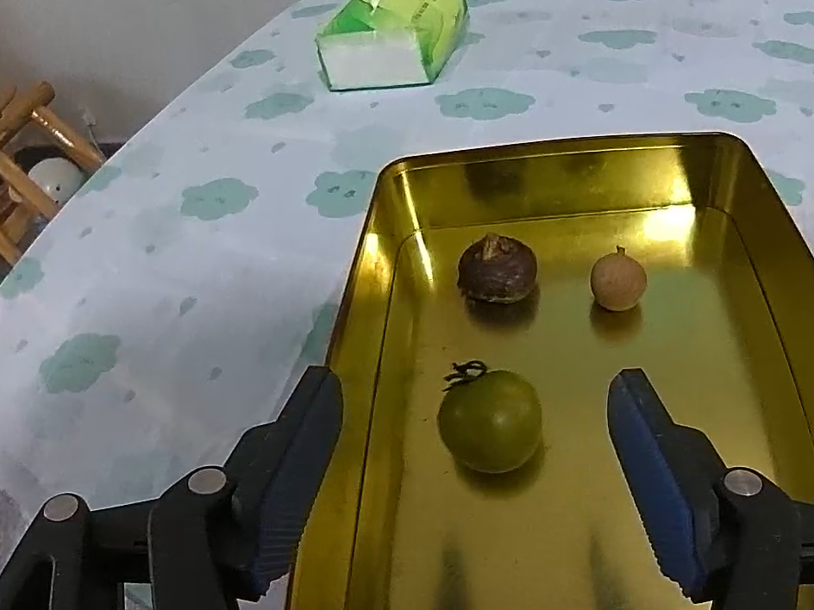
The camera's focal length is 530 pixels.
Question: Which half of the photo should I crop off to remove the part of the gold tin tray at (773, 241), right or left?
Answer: Right

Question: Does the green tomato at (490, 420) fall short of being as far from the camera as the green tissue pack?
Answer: Yes

